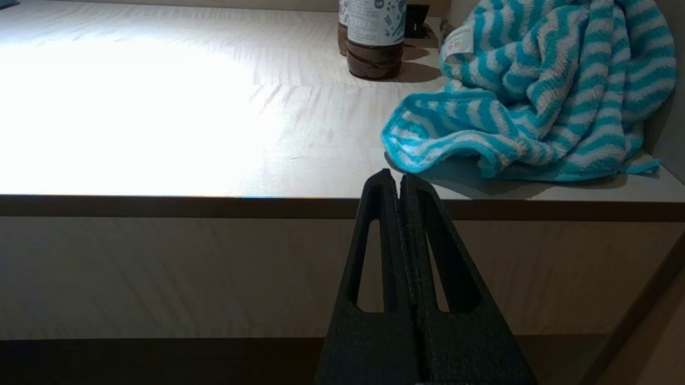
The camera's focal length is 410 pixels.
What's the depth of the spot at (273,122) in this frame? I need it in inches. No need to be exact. 15 inches.
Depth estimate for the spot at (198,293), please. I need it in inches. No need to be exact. 14 inches.
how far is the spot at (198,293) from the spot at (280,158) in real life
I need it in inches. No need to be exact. 5 inches.
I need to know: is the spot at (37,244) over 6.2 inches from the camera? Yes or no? Yes.
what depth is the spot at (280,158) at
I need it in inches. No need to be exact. 13 inches.
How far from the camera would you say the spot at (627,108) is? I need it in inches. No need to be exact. 13 inches.
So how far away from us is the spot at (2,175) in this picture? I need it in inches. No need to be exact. 12 inches.
